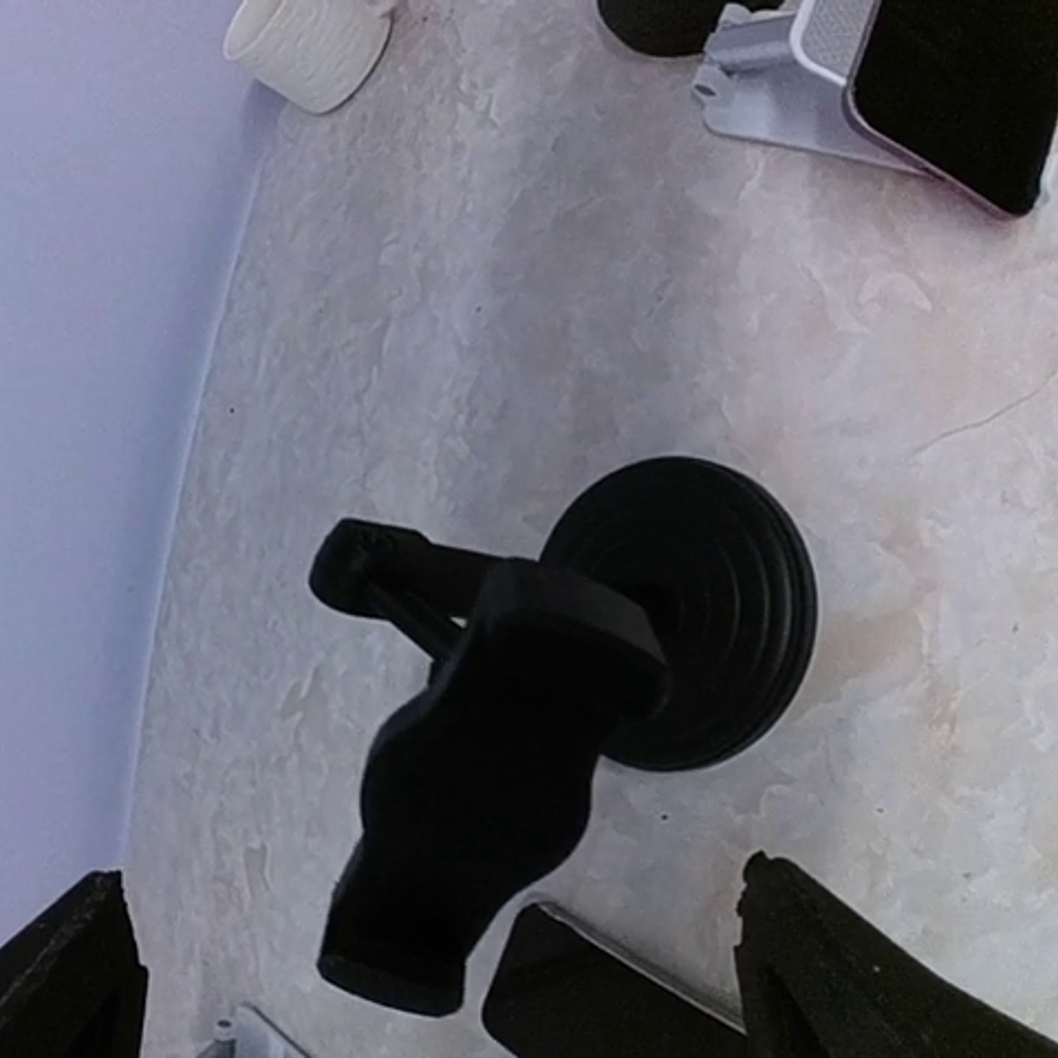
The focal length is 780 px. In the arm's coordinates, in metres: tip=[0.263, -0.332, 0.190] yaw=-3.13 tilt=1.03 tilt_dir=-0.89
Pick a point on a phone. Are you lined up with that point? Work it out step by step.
Phone: pixel (957, 87)
Spot straight below the gripper: (843, 791)
Gap right in the image: about 0.097 m
Gap up in the image: about 0.196 m
Image right, in the arm's axes = (cos(yaw), sin(yaw)) = (cos(-3.13), sin(-3.13)) = (-1.000, -0.012)
Image up, in the arm's axes = (-sin(yaw), cos(yaw)) = (0.012, -1.000)
Move = gap right * image right + gap up * image up = 0.097 * (-1.000, -0.012) + 0.196 * (0.012, -1.000) = (-0.095, -0.197) m
Target = tip + move = (0.263, -0.332) + (-0.095, -0.197) = (0.168, -0.529) m
Distance to move = sqrt((-0.095)^2 + (-0.197)^2) = 0.219 m
Lined up (within 0.02 m)? 0.219 >= 0.02, so no
